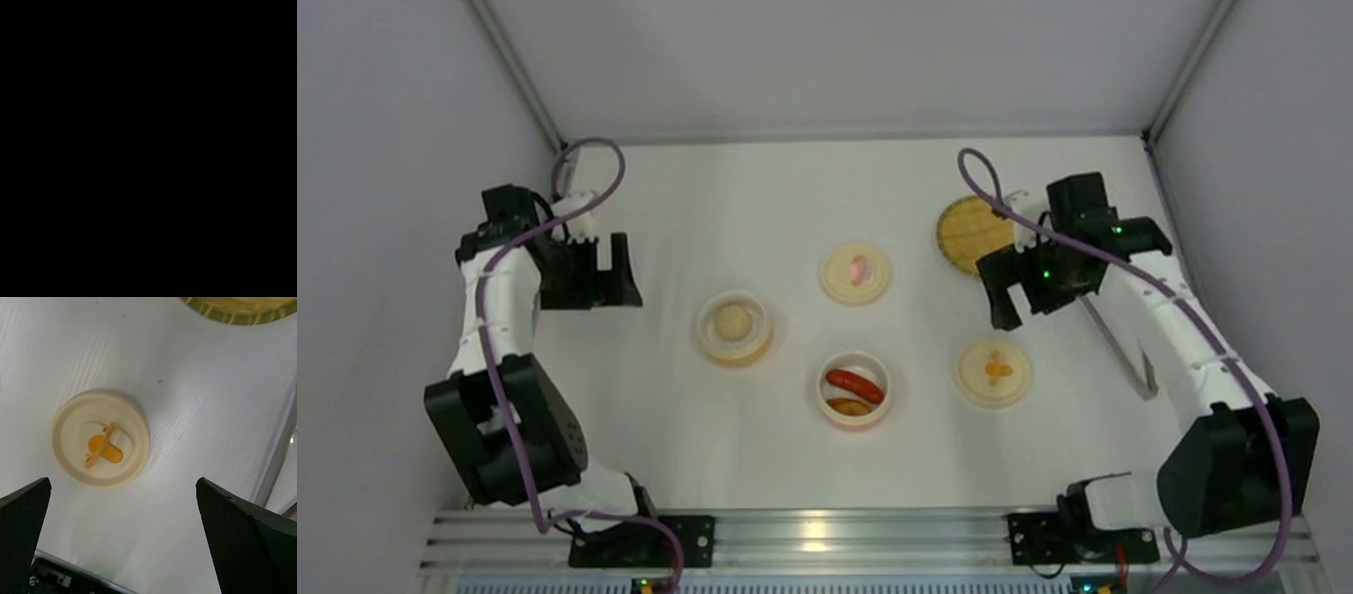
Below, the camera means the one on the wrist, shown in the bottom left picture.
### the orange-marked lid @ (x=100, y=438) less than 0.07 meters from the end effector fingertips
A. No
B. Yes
A. No

